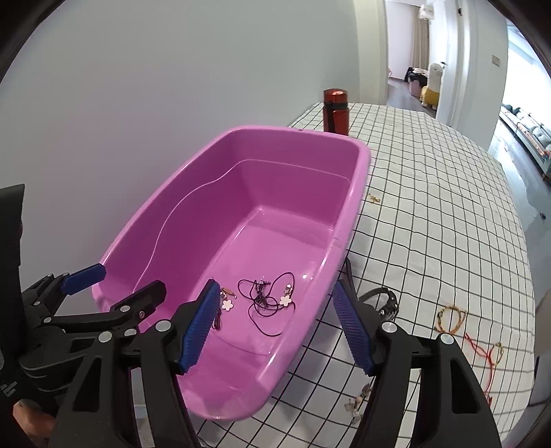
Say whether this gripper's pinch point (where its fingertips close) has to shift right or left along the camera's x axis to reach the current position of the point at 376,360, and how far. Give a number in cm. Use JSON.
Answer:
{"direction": "right", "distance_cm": 3.4}

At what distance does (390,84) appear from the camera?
3296 millimetres

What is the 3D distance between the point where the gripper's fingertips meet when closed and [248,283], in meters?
0.242

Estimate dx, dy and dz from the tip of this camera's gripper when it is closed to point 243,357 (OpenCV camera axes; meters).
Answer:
(-0.052, 0.152, 0.157)

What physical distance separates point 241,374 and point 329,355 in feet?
0.443

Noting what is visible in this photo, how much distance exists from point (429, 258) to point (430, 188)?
8.62 inches

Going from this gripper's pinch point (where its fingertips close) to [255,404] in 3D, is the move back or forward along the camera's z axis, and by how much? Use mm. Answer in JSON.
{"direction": "back", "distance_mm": 25}

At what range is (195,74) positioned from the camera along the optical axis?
12.04 inches

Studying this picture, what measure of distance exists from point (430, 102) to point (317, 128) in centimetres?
355.0

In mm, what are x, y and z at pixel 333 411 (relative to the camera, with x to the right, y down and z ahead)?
(82, 254, 217)

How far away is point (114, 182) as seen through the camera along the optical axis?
0.261m

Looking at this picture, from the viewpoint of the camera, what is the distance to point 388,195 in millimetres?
440

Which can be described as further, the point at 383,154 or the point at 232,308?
the point at 383,154

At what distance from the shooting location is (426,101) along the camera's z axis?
2403 mm

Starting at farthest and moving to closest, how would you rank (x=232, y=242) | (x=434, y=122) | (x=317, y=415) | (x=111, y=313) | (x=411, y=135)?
(x=434, y=122) > (x=411, y=135) > (x=232, y=242) > (x=317, y=415) > (x=111, y=313)

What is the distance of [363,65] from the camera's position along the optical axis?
1350 mm

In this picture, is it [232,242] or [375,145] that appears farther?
[375,145]

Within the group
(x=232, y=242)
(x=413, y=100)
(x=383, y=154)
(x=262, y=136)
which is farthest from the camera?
(x=413, y=100)

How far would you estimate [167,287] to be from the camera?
0.303 meters

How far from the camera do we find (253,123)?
527mm

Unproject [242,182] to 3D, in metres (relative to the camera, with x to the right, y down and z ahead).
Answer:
(-0.066, -0.105, 0.404)

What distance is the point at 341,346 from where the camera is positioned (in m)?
0.278

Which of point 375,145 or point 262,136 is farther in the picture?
point 375,145

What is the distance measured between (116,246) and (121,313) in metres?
0.168

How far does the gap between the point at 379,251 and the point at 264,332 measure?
9.80 inches

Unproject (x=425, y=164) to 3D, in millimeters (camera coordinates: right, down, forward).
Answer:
(444, -209, 489)

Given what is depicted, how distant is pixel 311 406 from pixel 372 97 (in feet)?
7.439
